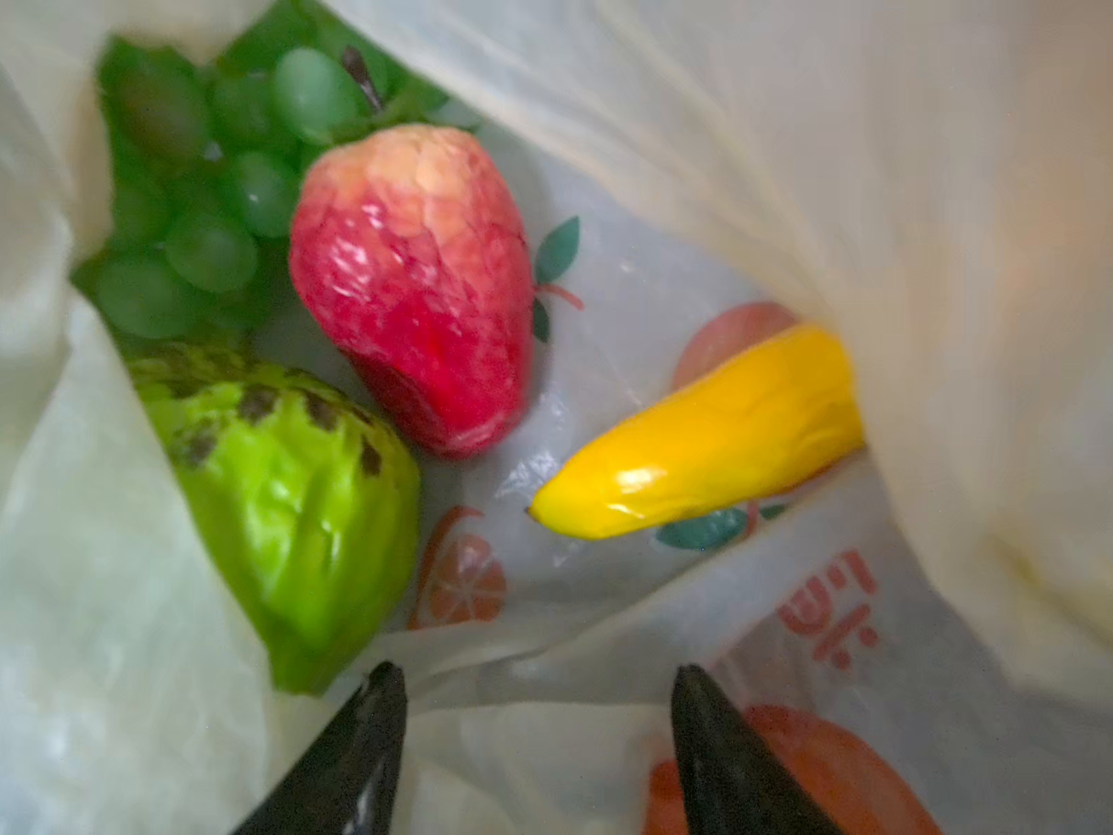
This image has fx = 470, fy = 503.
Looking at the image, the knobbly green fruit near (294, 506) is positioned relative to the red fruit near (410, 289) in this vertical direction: down.
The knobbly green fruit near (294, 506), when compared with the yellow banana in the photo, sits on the left.
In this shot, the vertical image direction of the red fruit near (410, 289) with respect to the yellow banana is up.
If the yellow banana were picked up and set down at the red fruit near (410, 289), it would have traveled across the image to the left.
